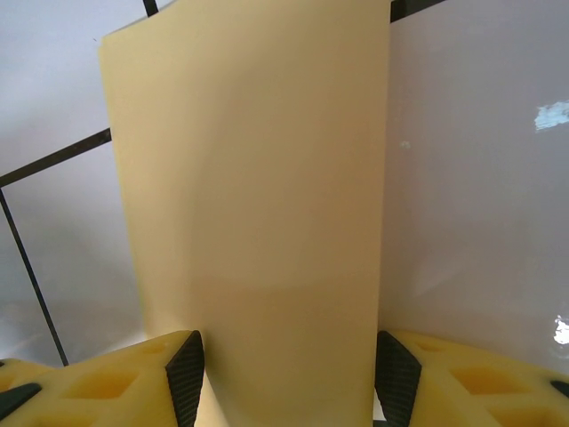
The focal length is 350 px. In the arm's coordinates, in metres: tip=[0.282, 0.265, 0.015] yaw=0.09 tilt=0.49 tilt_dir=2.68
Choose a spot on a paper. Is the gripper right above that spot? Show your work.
Paper: at (258, 205)
Spot straight below the gripper: (293, 345)
Error right in the picture ≈ -0.009 m
Error up in the picture ≈ 0.038 m
Picture right, in the arm's axes = (cos(yaw), sin(yaw)) = (cos(0.09), sin(0.09)) = (0.996, 0.090)
Picture up, in the arm's axes = (-sin(yaw), cos(yaw)) = (-0.090, 0.996)
Move = error right × picture right + error up × picture up = -0.009 × (0.996, 0.090) + 0.038 × (-0.090, 0.996) = (-0.012, 0.037) m
Goal = tip + move = (0.282, 0.265) + (-0.012, 0.037) = (0.270, 0.302) m
Distance to move = √((-0.012)² + 0.037²) = 0.039 m
Lined up (within 0.02 m)? 0.039 ≥ 0.02, so no
